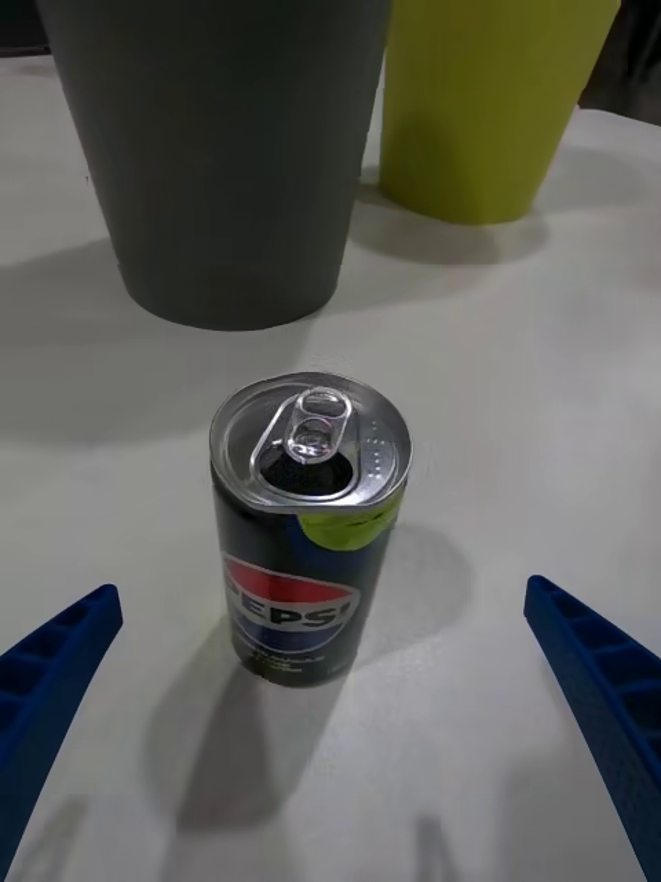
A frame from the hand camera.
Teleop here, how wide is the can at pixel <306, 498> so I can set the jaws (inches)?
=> 1.8 in
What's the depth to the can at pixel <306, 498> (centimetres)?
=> 12.8 cm
